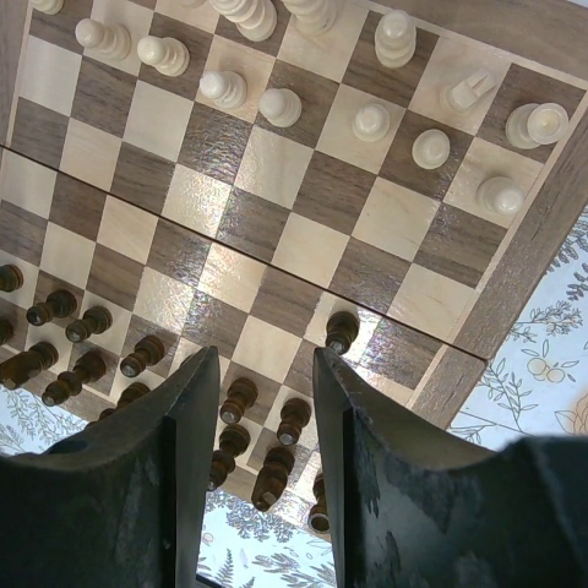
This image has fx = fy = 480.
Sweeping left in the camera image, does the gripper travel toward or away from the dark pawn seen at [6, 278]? Toward
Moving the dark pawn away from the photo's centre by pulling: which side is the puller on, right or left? Left
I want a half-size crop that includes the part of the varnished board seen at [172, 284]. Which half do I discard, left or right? Right
